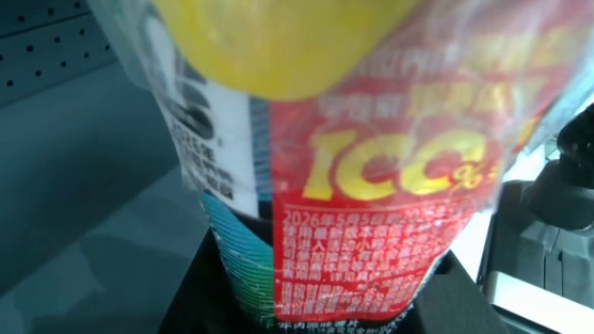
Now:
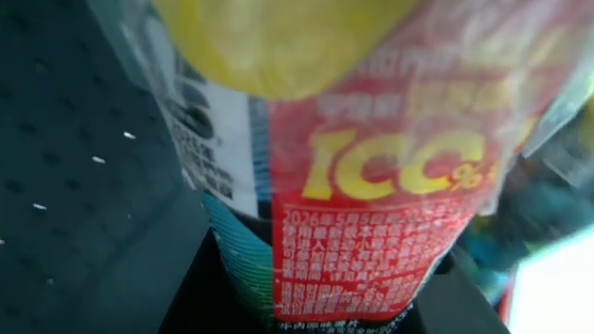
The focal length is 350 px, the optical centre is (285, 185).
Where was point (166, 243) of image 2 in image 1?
[40, 112]
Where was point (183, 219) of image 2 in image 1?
[66, 98]
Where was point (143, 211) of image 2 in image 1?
[21, 76]
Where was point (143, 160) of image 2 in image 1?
[28, 21]
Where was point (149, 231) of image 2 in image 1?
[26, 100]
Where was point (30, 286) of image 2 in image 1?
out of view
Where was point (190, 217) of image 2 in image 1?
[73, 98]
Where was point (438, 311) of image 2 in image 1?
on the gripper
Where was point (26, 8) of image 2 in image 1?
out of view
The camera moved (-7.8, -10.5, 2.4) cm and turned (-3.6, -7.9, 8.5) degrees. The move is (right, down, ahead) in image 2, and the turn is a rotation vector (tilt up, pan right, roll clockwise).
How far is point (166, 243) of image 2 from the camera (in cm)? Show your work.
Match in image 1: (40, 112)
Lens distortion: small
With the camera's turn undone = (40, 112) rotated by (3.6, 7.9, -8.5) degrees = (95, 127)
Disparity in y = 127 - 243 = -116 px
Pixels from centre = 127 - 185 = -58 px
Depth = (focal length × move down - pixels from centre × move ahead) / disparity = (350 × (-10.5) - (-58) × 2.4) / (-116) = (-3675 - (-139.2)) / (-116) = -3535.8 / (-116) = 30.5 cm
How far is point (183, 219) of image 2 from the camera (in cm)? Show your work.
Match in image 1: (66, 98)
Lens distortion: small
With the camera's turn undone = (66, 98) rotated by (3.6, 7.9, -8.5) degrees = (114, 110)
Disparity in y = 110 - 219 = -109 px
Pixels from centre = 110 - 185 = -75 px
Depth = (focal length × move down - pixels from centre × move ahead) / disparity = (350 × (-10.5) - (-75) × 2.4) / (-109) = (-3675 - (-180)) / (-109) = -3495 / (-109) = 32.1 cm
